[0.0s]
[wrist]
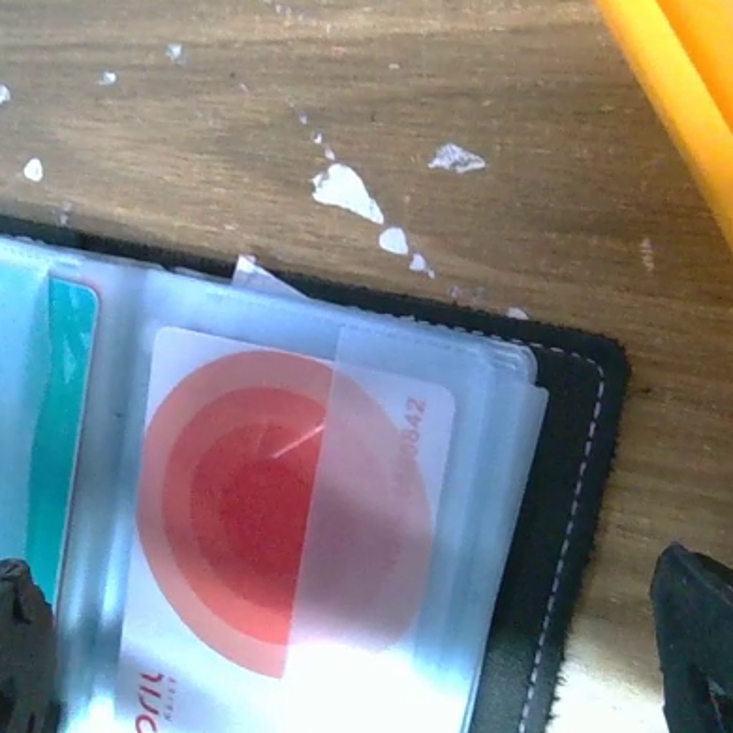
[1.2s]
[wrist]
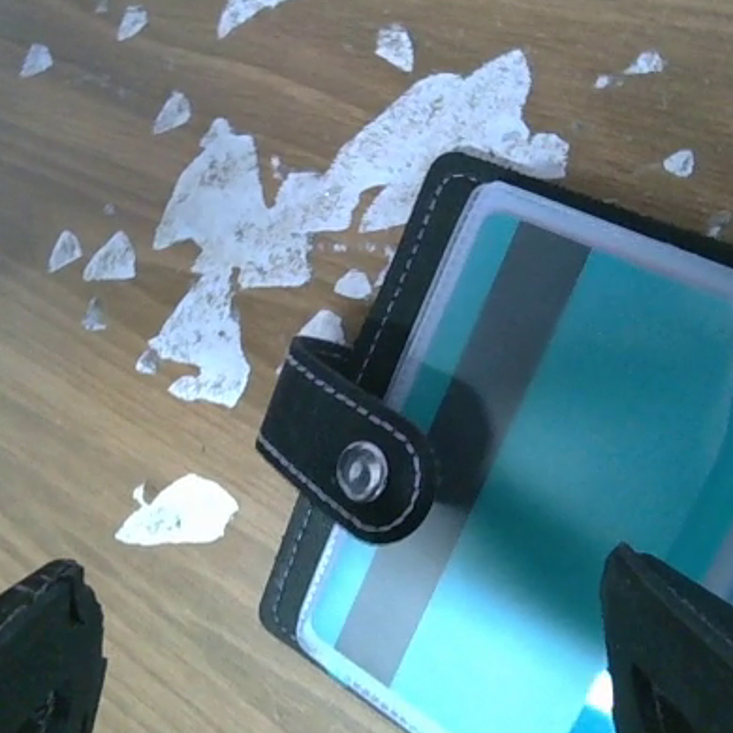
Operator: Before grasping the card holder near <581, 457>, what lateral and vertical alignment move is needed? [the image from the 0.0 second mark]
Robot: Right 0.034 m, up 0.009 m
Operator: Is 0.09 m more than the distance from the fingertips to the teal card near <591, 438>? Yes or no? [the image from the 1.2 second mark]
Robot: Yes
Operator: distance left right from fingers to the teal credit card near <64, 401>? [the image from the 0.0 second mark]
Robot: Left 0.051 m
